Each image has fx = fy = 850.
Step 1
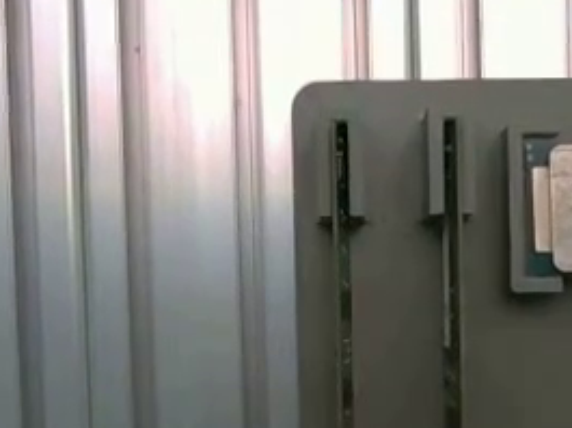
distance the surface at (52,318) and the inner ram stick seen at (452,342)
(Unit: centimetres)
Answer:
roughly 14 centimetres
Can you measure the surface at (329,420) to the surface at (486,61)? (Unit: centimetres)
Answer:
roughly 14 centimetres
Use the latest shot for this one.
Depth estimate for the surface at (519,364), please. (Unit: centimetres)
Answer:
roughly 29 centimetres
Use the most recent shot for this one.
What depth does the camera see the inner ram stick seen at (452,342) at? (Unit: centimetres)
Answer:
roughly 28 centimetres
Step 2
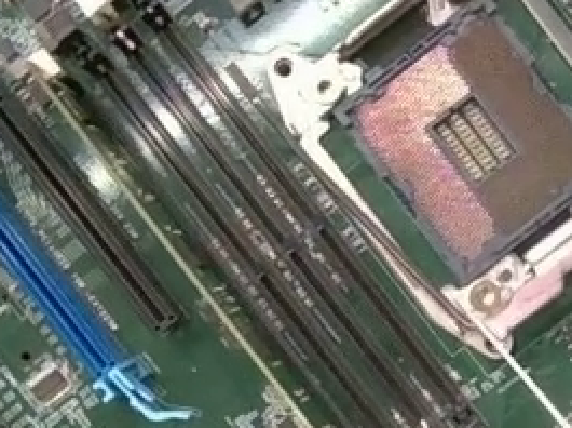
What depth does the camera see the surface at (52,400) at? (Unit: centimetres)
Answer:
roughly 24 centimetres
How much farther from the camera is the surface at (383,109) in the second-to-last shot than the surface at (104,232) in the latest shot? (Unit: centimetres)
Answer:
7 centimetres
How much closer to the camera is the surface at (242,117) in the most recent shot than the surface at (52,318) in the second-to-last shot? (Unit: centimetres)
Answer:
7 centimetres
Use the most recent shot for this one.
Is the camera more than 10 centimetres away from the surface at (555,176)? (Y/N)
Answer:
Y
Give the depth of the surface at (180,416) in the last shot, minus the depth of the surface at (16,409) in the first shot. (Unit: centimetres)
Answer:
-8 centimetres
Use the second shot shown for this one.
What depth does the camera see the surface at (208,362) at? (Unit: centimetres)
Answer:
roughly 24 centimetres
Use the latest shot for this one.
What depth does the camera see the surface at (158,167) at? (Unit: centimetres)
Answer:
roughly 24 centimetres
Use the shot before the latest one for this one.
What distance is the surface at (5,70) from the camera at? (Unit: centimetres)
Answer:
roughly 32 centimetres
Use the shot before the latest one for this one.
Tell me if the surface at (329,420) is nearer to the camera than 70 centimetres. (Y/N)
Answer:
Y
